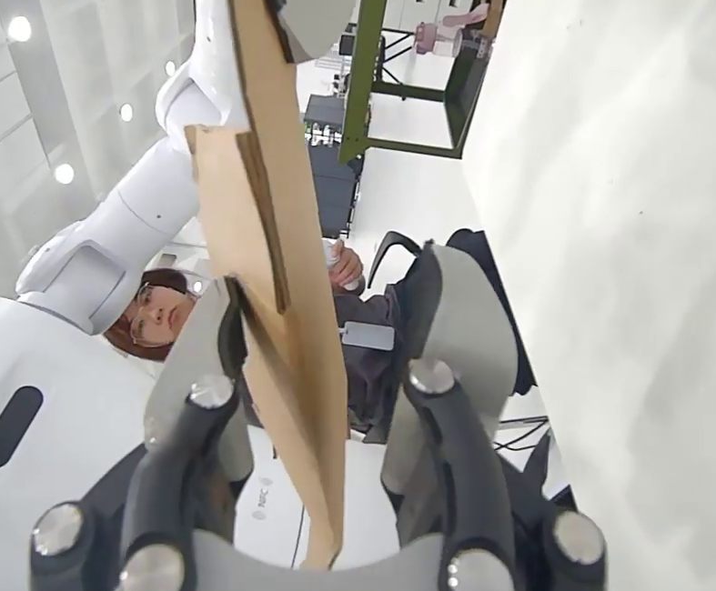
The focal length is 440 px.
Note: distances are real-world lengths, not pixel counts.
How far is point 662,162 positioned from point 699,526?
20.9 cm

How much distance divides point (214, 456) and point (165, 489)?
0.012 m

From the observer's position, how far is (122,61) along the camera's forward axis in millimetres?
5200

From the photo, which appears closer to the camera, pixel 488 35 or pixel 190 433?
pixel 190 433

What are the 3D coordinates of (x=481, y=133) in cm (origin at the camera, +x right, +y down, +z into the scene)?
(17.3, -23.2, 60.6)

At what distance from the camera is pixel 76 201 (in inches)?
198.72

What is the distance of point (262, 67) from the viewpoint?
0.097 m

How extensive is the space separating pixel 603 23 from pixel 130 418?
1.731ft

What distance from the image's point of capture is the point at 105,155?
17.471 ft

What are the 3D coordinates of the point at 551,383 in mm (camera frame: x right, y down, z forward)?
(167, 76, 384)

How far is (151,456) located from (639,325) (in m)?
0.300

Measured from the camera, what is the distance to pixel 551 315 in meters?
0.393

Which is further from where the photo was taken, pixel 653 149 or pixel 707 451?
pixel 653 149

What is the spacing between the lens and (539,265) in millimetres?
420

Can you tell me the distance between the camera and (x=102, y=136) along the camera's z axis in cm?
521.8

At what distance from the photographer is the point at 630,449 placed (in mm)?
280

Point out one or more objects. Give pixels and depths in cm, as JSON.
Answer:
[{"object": "carton", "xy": [274, 218], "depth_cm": 9.9}]

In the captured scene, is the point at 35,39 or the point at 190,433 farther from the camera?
the point at 35,39
